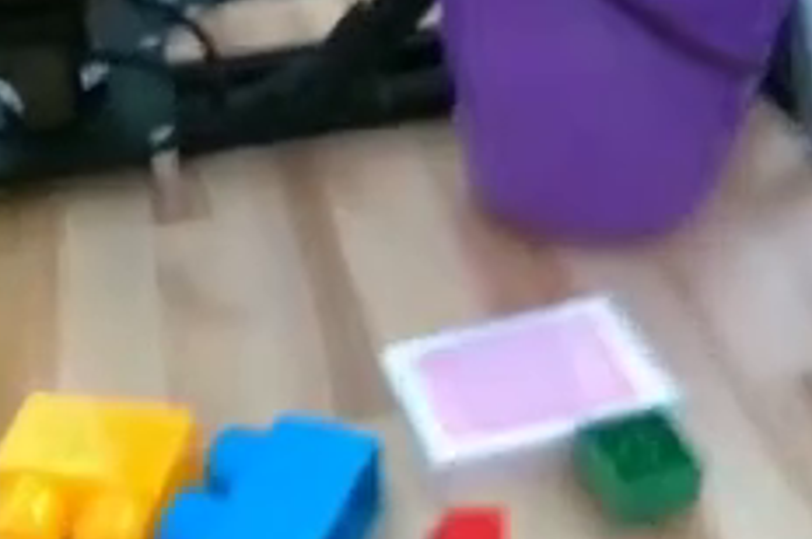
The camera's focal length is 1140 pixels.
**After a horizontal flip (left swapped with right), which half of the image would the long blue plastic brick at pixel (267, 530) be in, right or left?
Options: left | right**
right

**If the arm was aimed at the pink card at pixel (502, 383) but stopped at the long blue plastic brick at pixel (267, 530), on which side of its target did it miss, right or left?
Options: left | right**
left

